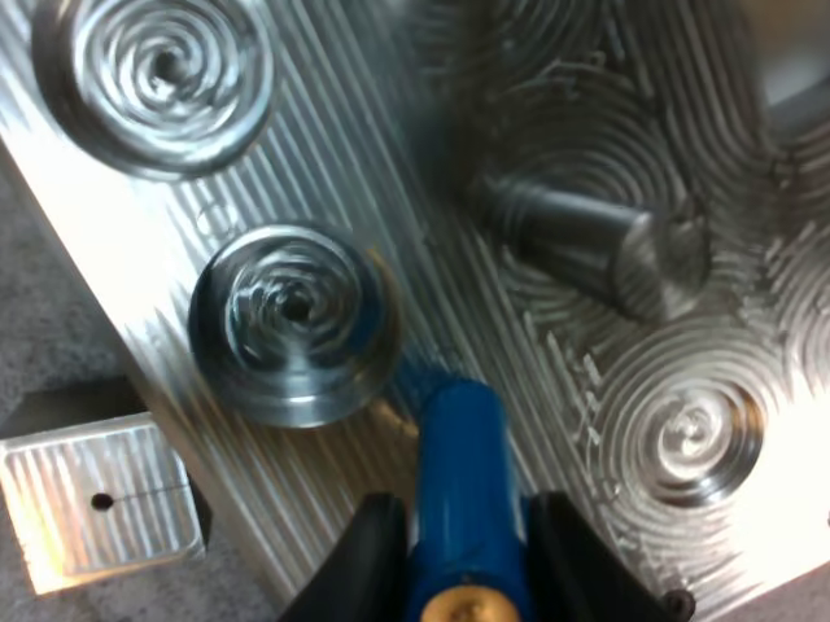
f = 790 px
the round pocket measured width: 4.0cm.
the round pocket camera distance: 15.7cm.
